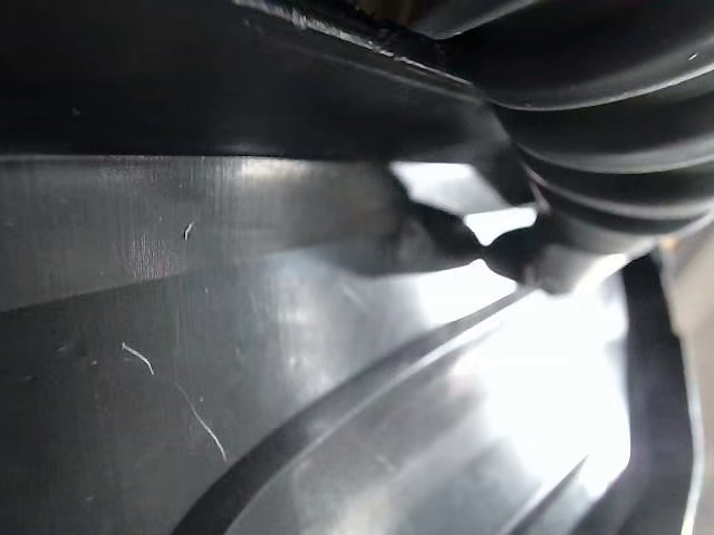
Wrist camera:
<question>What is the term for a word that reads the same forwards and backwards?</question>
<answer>A palindrome</answer>
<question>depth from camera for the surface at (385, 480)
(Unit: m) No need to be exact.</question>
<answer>0.11 m</answer>
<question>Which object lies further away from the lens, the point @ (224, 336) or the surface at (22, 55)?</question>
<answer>The point @ (224, 336)</answer>
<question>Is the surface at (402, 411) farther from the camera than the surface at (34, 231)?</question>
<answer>Yes</answer>
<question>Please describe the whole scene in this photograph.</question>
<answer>The photograph is a blurry close-up of dark, glossy surfaces with bright, overexposed reflections. A black, ribbed form occupies the upper right corner, and a dark curved band sweeps across the lower part of the view. A few thin, pale fibers or marks are visible on the surface at the left.</answer>
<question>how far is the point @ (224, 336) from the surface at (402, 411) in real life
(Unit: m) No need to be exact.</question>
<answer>0.07 m</answer>
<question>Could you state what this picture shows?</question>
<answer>The picture shows a close view of shiny black and grey surfaces, with a ribbed black form at the upper right and strong glare at the right.</answer>
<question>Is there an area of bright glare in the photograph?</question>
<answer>Yes, there is an area of bright glare in the photograph.</answer>
